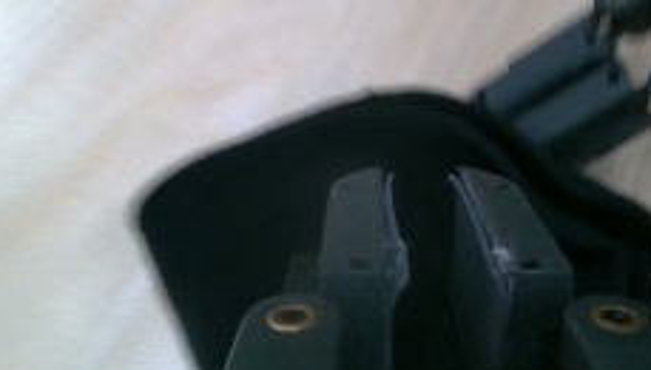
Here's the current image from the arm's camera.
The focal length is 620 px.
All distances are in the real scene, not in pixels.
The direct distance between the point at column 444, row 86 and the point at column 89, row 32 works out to 0.101 meters.
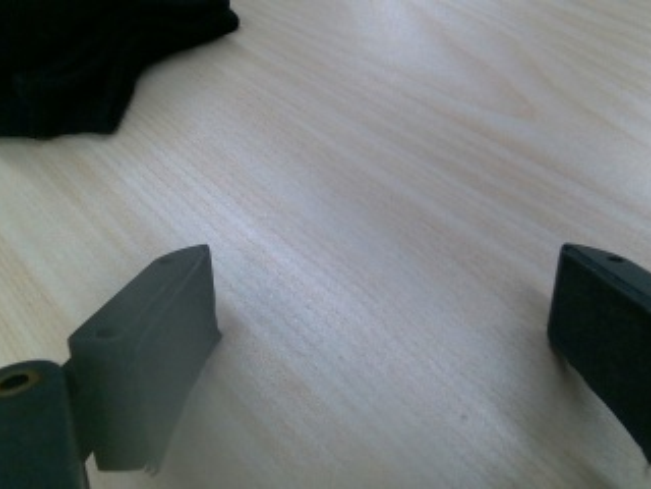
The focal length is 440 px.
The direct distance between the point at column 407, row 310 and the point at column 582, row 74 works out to 0.104 meters.
